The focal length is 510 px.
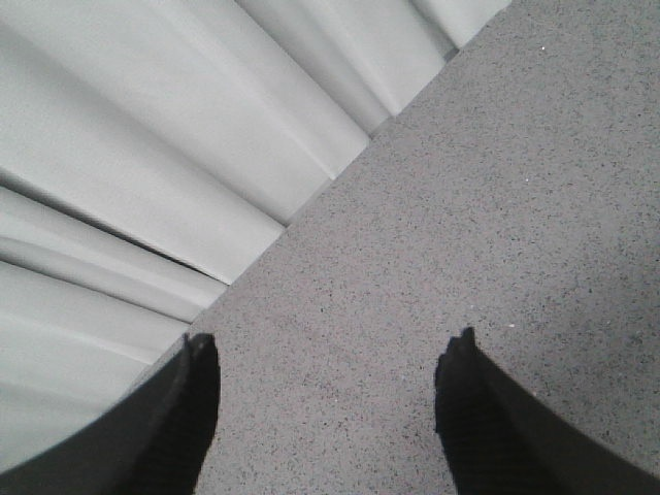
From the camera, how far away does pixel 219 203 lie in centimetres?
58.7

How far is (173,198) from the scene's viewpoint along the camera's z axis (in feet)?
1.799

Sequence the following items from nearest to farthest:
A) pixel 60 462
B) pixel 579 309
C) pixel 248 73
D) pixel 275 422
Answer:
pixel 60 462 → pixel 579 309 → pixel 248 73 → pixel 275 422

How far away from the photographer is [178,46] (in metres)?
0.492

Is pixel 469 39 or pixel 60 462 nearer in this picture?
pixel 60 462

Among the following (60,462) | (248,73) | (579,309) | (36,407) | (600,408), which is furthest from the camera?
(36,407)

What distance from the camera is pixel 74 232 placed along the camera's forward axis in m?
0.508

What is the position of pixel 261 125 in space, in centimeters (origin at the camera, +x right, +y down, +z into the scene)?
(-7.7, -11.3, 56.2)

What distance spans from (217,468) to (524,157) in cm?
45.9

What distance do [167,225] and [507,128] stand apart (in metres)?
0.384

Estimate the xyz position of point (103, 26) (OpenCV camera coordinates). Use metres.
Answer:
(-0.205, -0.181, 0.462)

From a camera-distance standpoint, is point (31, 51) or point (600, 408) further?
point (31, 51)

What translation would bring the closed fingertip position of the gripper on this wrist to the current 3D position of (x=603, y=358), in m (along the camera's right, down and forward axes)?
(0.215, 0.070, 0.287)

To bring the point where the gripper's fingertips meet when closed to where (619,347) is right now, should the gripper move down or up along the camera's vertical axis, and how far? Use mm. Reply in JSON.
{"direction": "down", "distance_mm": 61}

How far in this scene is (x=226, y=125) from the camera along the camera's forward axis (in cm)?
56.4

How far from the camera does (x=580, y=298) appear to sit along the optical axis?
43.2 cm

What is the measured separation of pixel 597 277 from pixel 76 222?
48.7 centimetres

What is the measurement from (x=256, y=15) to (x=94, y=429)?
0.493 meters

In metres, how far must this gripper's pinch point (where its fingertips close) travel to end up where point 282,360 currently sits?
0.467

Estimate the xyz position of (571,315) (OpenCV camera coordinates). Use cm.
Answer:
(20.2, 7.4, 43.0)

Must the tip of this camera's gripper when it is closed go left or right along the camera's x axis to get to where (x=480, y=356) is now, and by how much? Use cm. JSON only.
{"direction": "right", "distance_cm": 3.0}

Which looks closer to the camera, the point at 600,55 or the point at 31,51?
the point at 31,51

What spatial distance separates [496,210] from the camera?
50.9 cm

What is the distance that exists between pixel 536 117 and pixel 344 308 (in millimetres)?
285

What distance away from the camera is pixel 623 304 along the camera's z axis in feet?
1.354

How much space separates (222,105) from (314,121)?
104 mm

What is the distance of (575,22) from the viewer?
0.562 metres
